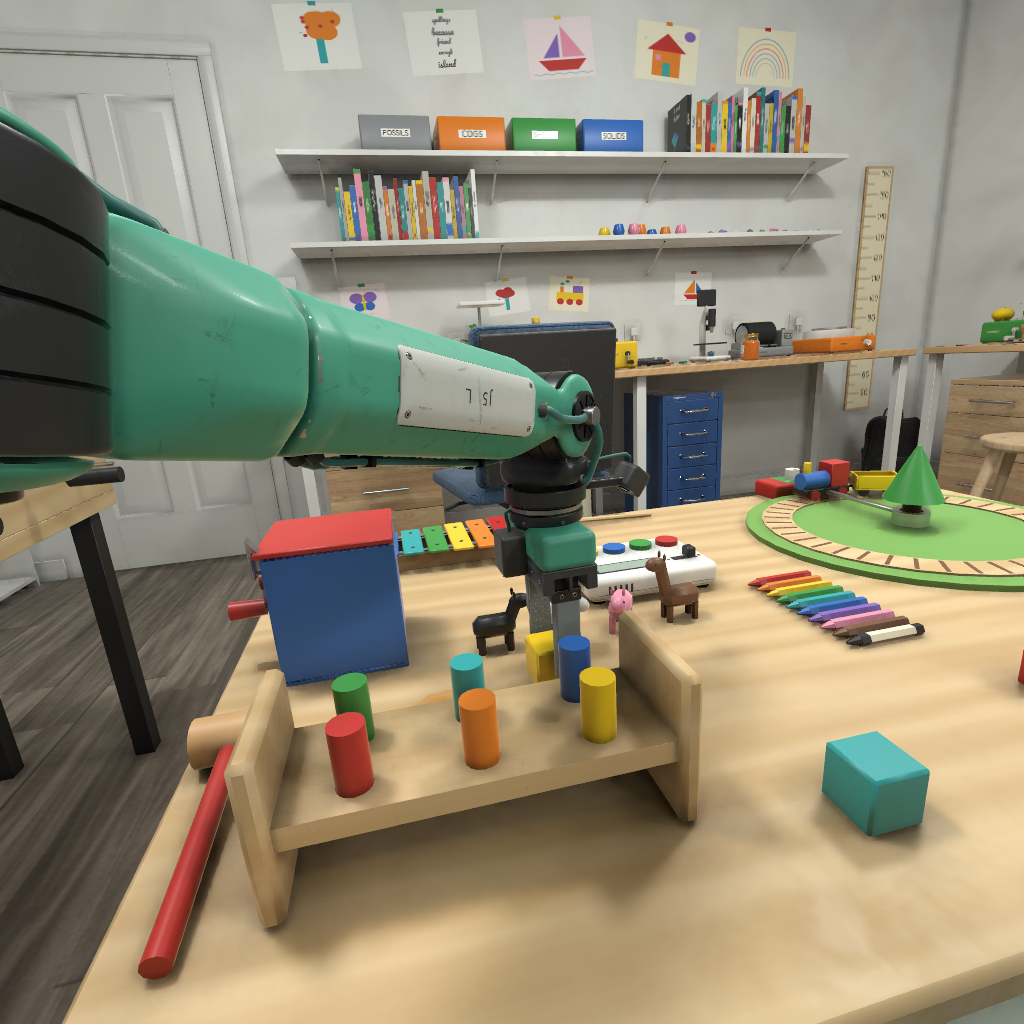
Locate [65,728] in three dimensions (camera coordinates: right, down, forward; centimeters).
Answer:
(-110.9, 53.8, 137.8)

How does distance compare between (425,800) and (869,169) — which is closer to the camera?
(425,800)

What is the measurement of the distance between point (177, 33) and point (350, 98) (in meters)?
0.636

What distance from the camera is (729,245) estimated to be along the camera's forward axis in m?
2.740

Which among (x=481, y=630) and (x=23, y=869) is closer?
(x=481, y=630)

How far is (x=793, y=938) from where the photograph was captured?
28.0 cm

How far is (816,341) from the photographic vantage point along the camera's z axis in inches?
101.05

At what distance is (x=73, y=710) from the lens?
4.767 ft

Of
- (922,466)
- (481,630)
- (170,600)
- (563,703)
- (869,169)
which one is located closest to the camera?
(563,703)

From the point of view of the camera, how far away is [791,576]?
0.688 metres

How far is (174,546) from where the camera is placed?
2.537 metres

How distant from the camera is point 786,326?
9.635 ft

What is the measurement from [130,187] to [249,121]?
1.756 feet

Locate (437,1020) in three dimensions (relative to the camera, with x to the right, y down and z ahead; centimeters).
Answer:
(-3.4, 23.4, 25.5)

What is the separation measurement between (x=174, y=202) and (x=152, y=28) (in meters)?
0.583

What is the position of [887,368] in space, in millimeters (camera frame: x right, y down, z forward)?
(2124, -812, 3138)

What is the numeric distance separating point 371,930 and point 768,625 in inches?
18.37

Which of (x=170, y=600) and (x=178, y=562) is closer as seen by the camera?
(x=170, y=600)

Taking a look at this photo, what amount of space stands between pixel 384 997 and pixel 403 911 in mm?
43

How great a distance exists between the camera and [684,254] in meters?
2.721

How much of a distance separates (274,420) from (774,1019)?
338 mm

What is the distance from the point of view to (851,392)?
3109mm

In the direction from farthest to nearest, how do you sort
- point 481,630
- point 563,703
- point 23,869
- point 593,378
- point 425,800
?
point 593,378 → point 23,869 → point 481,630 → point 563,703 → point 425,800
